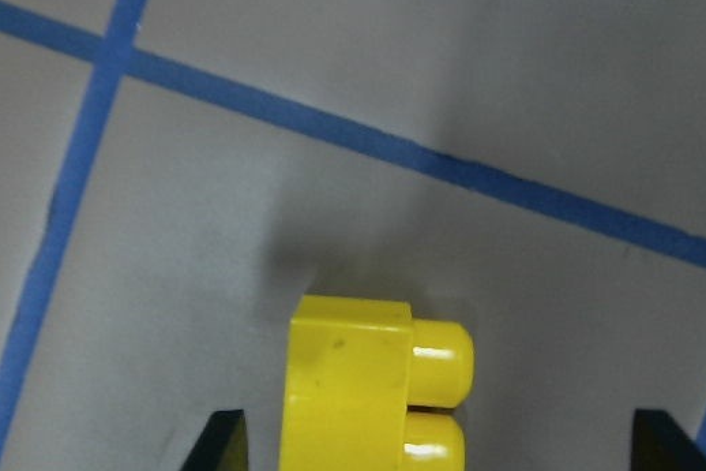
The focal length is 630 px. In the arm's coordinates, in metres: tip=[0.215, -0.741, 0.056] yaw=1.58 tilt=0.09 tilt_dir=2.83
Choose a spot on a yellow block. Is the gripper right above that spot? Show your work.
Yellow block: at (365, 361)
Spot straight below the gripper: (432, 374)
Gap right in the image ≈ -0.021 m
Gap up in the image ≈ 0.006 m
Image right, in the arm's axes = (cos(yaw), sin(yaw)) = (cos(1.58), sin(1.58)) = (-0.009, 1.000)
Image up, in the arm's axes = (-sin(yaw), cos(yaw)) = (-1.000, -0.009)
Move = gap right * image right + gap up * image up = -0.021 * (-0.009, 1.000) + 0.006 * (-1.000, -0.009) = (-0.006, -0.021) m
Goal = tip + move = (0.215, -0.741) + (-0.006, -0.021) = (0.209, -0.762) m
Distance to move = sqrt((-0.006)^2 + (-0.021)^2) = 0.022 m
Lined up (within 0.02 m)? 0.022 >= 0.02, so no
